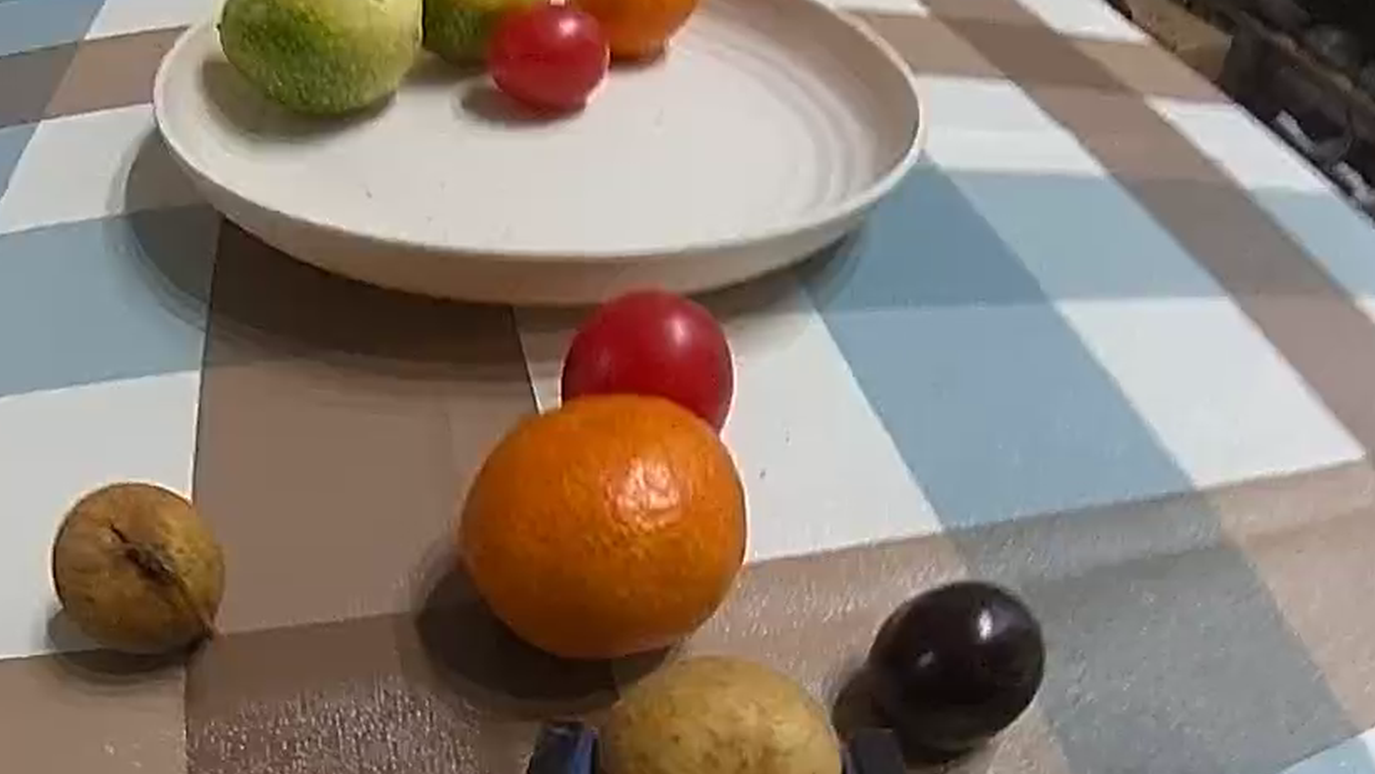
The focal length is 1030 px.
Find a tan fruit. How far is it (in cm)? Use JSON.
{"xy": [136, 562], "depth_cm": 14.5}
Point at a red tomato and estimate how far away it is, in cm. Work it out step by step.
Pixel: (647, 342)
Edge pixels: (573, 337), (733, 368)
Span in the image = sqrt((733 - 573)^2 + (368 - 337)^2) = 163 px
Actual span: about 3.0 cm
Depth = focal length * actual span / span in the image = 1030 * 3.0 / 163 = 19.0 cm
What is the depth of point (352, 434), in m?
0.20
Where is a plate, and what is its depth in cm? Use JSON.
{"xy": [722, 161], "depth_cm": 29.4}
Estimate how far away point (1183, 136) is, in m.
0.40
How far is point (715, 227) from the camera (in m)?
0.27
